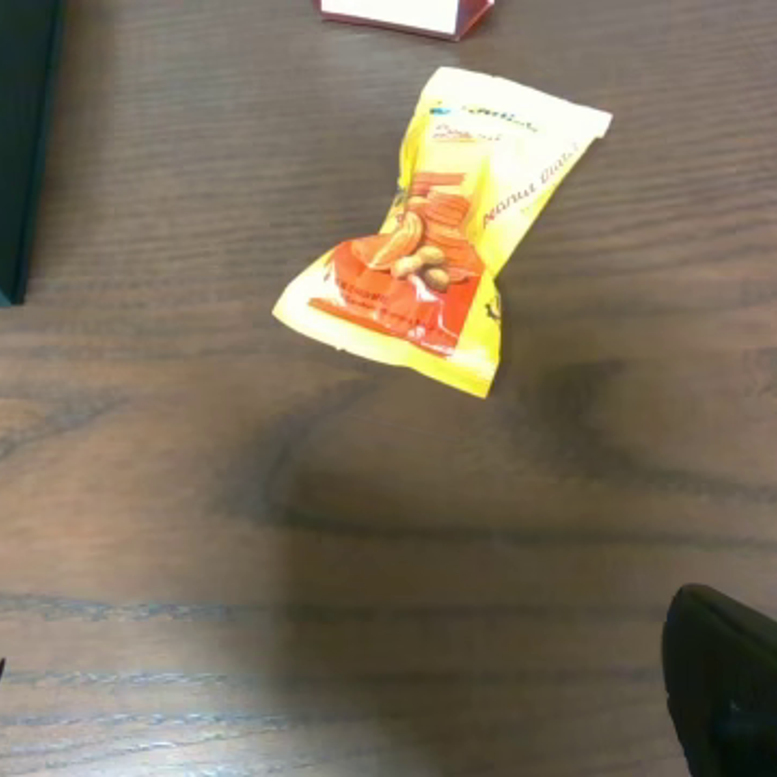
1. Gripper needs to face the yellow-orange packet seen at x=396, y=294. What's the shift across and up/down? In cm, please.
Move 2.2 centimeters right and 1.3 centimeters up.
2. Along the gripper's forward direction, how far do the fingertips have left to the yellow-orange packet seen at x=396, y=294? In cm, please.
Around 11.8 centimeters forward.
